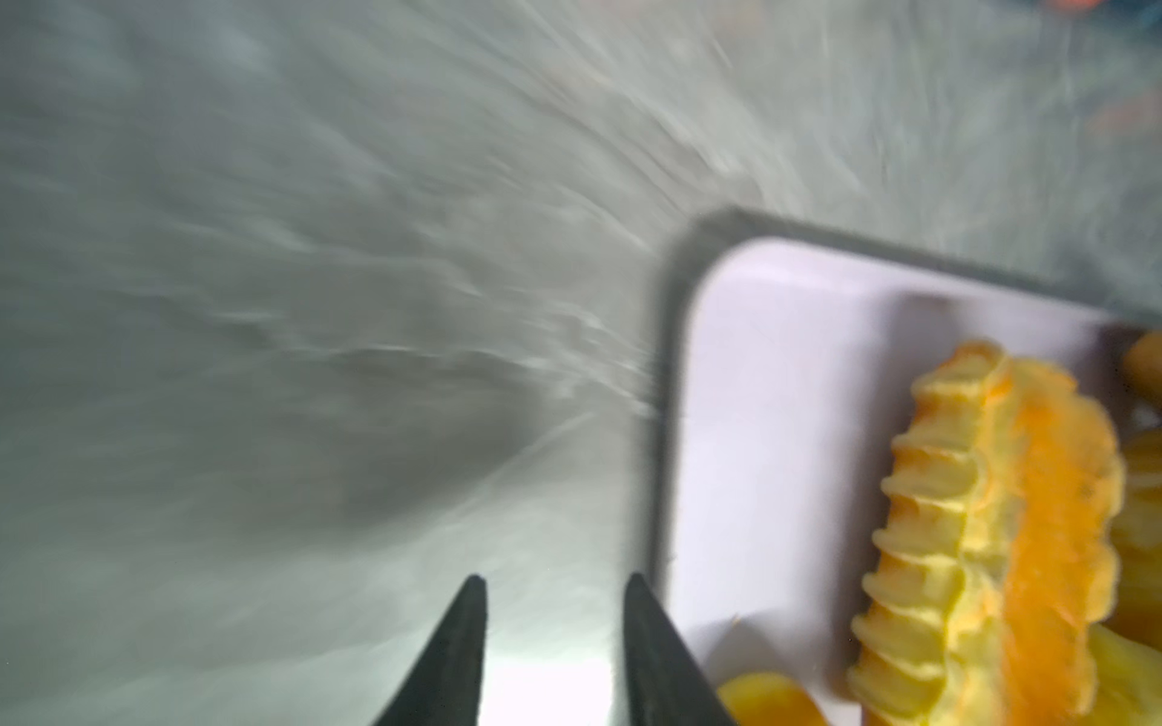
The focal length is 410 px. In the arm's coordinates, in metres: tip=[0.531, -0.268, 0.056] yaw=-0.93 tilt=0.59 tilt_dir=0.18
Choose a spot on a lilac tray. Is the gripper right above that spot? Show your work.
Lilac tray: pixel (817, 328)
Going straight down, the gripper lands at: (524, 547)
Offset right in the image ≈ 0.115 m
Offset up in the image ≈ 0.068 m
Image right, in the arm's axes = (cos(yaw), sin(yaw)) = (cos(-0.93), sin(-0.93)) = (0.598, -0.802)
Image up, in the arm's axes = (-sin(yaw), cos(yaw)) = (0.802, 0.598)
Move = offset right × image right + offset up × image up = 0.115 × (0.598, -0.802) + 0.068 × (0.802, 0.598) = (0.123, -0.052) m
New position = tip + move = (0.531, -0.268) + (0.123, -0.052) = (0.654, -0.320) m
Distance to move = √(0.123² + (-0.052)²) = 0.134 m
Lined up (within 0.02 m)? 0.134 ≥ 0.02, so no
